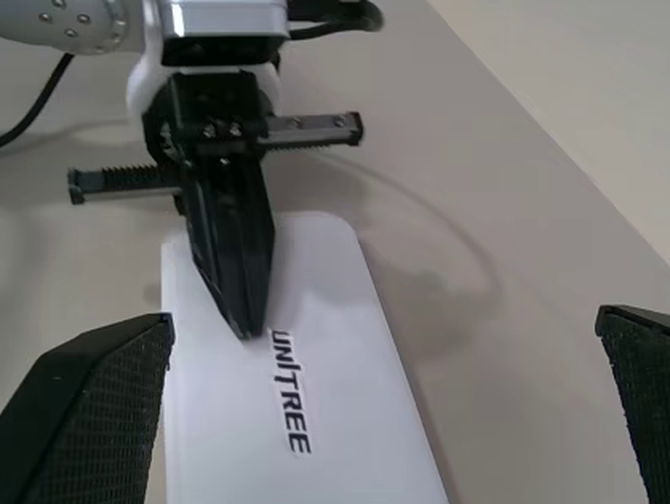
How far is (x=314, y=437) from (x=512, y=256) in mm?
159

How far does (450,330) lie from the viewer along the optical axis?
11.09 inches

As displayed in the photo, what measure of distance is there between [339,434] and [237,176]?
10.9 cm

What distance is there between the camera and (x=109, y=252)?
0.305m

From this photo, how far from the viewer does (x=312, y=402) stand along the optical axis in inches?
9.29

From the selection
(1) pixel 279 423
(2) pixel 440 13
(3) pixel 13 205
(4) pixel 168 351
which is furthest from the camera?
(2) pixel 440 13

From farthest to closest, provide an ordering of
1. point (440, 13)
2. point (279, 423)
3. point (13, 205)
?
point (440, 13)
point (13, 205)
point (279, 423)

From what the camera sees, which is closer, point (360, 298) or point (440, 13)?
point (360, 298)

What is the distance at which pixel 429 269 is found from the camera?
0.314 m

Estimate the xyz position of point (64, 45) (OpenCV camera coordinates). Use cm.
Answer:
(-11.9, -9.1, 28.3)

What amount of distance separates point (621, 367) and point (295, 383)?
161mm

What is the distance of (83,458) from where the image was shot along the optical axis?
0.066 metres

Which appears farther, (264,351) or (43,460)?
(264,351)

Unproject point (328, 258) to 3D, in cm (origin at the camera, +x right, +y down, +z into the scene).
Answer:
(-0.3, 0.3, 29.7)

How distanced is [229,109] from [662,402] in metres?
0.199

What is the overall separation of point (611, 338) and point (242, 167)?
0.186 metres

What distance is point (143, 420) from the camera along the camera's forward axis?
0.285 feet

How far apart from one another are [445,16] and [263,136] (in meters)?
0.401

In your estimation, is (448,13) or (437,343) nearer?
(437,343)

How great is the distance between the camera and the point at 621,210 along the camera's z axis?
0.379 meters

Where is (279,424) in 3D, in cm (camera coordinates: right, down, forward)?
(-2.0, 6.3, 22.7)

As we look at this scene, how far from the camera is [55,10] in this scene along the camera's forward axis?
26.7 cm

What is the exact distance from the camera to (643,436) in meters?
0.087
